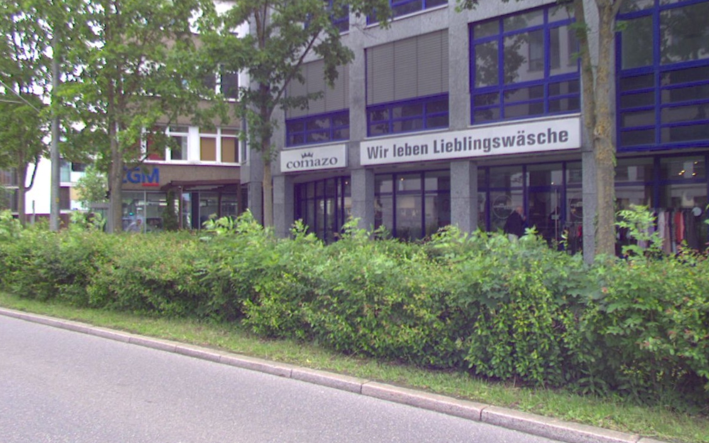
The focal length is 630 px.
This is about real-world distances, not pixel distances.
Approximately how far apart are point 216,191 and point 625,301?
96.2ft

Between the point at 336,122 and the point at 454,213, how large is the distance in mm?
5480

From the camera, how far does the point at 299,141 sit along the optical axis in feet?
71.0

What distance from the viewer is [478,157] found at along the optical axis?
16769 millimetres

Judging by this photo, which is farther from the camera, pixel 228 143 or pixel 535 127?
pixel 228 143

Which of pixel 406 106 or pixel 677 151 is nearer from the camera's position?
pixel 677 151

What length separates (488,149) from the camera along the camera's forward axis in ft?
53.7

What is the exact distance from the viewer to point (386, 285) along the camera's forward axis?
21.8 ft

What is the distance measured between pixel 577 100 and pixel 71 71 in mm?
16506

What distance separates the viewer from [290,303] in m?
7.47

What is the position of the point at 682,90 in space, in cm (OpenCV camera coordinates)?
(742, -289, 1401)

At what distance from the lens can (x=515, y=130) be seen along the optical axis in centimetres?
1588

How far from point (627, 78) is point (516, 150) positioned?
9.89ft

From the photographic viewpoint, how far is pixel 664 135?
1424 cm

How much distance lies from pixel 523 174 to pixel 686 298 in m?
16.0

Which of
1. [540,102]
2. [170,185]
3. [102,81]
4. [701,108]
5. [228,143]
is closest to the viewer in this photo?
[701,108]

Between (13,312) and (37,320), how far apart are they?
1.26 m

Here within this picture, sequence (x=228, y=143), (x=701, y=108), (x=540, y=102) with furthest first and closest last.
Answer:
(x=228, y=143), (x=540, y=102), (x=701, y=108)

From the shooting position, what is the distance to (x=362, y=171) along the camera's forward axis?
773 inches

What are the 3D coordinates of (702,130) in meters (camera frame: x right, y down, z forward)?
(7.72, -1.96, 13.78)

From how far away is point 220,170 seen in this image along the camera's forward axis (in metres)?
32.6

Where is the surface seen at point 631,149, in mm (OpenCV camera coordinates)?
(6570, -1654, 14765)

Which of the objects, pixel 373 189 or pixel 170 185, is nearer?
pixel 373 189
